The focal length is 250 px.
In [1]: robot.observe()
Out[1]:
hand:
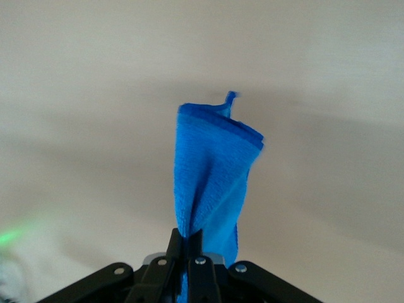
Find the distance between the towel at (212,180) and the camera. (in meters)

0.145

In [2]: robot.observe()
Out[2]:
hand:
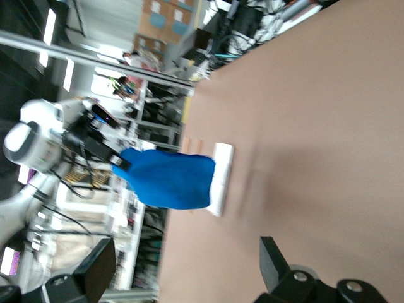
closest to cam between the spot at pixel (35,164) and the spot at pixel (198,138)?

spot at pixel (35,164)

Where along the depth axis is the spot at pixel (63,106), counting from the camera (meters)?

0.474

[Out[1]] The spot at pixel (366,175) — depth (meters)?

0.320

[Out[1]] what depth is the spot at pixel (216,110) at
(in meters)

0.153

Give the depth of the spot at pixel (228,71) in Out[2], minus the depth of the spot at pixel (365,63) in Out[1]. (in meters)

0.668

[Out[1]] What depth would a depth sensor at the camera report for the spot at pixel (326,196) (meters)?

0.348

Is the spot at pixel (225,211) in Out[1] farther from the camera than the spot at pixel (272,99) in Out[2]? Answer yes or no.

No

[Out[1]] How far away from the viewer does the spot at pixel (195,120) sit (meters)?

0.145

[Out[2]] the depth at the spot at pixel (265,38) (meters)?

0.792

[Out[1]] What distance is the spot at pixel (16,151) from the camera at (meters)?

0.625

